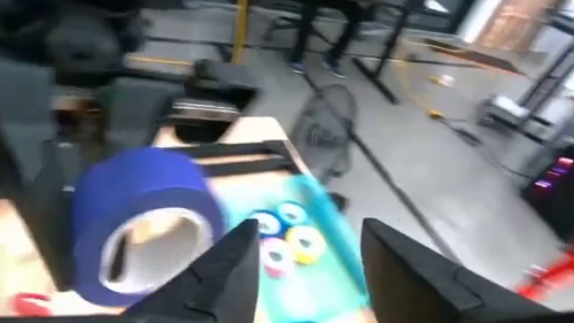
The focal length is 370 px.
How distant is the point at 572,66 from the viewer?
303.5 centimetres

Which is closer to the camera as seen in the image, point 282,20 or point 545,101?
point 545,101

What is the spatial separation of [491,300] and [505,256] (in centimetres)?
244.1

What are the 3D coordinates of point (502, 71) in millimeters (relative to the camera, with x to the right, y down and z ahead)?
(2657, -1104, 4627)

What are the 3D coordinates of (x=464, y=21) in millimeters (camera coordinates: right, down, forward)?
(2201, -1738, 4663)

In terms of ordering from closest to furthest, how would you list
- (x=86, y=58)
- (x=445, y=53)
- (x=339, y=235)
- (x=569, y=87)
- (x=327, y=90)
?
(x=86, y=58)
(x=339, y=235)
(x=327, y=90)
(x=569, y=87)
(x=445, y=53)

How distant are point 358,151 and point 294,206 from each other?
190.4 cm

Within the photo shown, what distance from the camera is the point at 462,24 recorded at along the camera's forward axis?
4.70 meters

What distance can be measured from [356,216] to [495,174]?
142.5 centimetres

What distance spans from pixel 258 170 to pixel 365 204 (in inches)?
58.19

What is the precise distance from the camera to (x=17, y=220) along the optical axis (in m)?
0.54

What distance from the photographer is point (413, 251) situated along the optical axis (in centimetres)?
8.2

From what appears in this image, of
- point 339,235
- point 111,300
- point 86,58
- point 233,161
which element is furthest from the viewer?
point 233,161

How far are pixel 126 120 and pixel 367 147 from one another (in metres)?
2.53

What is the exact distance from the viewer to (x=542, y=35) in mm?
4595

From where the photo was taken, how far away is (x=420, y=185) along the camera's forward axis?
242.7cm

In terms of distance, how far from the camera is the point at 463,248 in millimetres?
2070

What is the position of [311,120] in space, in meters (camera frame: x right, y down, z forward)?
(0.134, -0.223, 2.026)

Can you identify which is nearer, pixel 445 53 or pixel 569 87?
pixel 569 87

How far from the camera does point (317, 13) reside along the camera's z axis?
10.304 ft

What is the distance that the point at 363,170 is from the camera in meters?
2.38

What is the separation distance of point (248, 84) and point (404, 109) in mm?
3207

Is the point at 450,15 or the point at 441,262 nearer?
the point at 441,262
